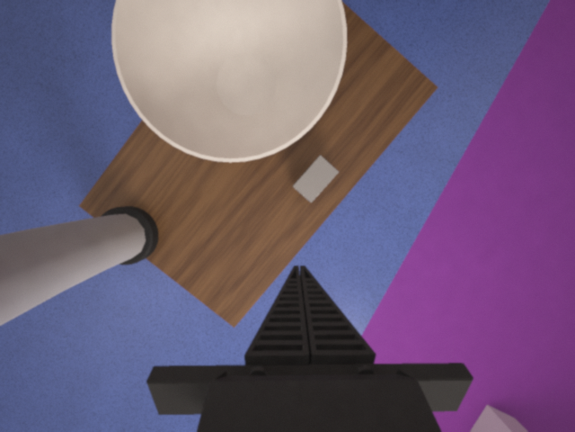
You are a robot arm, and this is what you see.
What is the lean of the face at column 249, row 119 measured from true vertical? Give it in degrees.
45
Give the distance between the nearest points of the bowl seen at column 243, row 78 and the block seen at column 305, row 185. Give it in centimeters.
5
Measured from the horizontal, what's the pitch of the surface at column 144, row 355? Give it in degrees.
0
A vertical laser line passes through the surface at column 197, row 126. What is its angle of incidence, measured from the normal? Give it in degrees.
53
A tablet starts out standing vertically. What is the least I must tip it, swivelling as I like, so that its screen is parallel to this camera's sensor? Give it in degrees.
84
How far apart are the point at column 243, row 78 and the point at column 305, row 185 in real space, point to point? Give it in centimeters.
19
